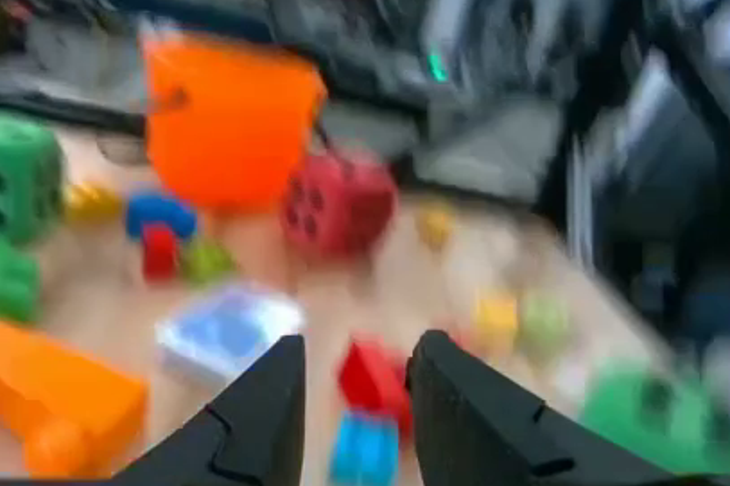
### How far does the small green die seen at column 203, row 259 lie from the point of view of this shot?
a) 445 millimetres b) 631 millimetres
a

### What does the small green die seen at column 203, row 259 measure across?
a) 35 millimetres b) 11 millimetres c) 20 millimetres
a

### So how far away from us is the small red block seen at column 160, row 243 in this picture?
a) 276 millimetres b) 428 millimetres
b

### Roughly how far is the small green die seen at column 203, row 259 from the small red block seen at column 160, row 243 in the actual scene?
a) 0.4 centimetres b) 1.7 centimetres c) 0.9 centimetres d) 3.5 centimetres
d

